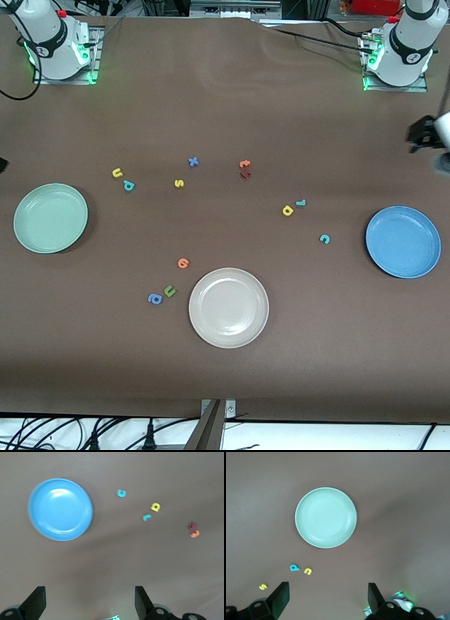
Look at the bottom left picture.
Give me the in-plane correction for aiming the gripper at the blue plate at (60, 509). Tell me briefly.

Just 0.120 meters to the left and 0.105 meters up.

Camera-to-blue plate at (60, 509) range? Answer in a sentence.

It's roughly 0.493 meters from the lens.

